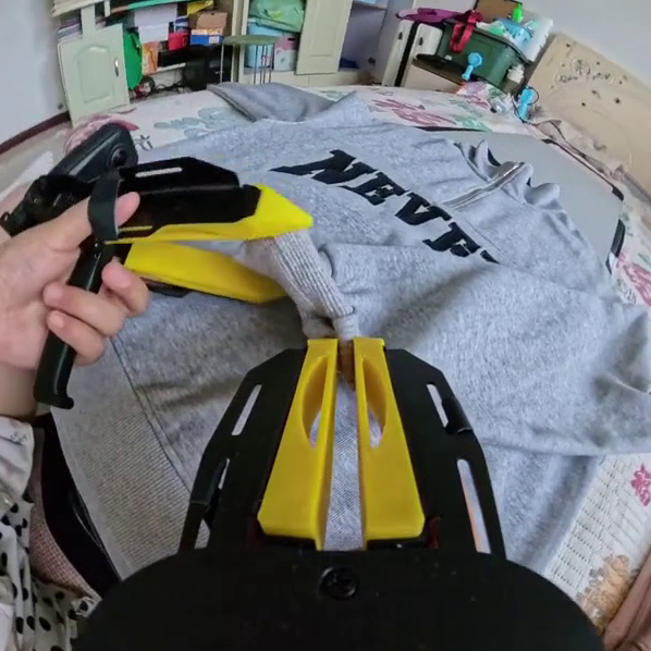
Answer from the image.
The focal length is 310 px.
Which is closer to where the photo was taken from, point (548, 192) or point (343, 520)?
point (343, 520)
How far is point (515, 547) from point (548, 192)?
65.0 cm
Let me check the distance from point (415, 146) to point (343, 520).
62.8 cm
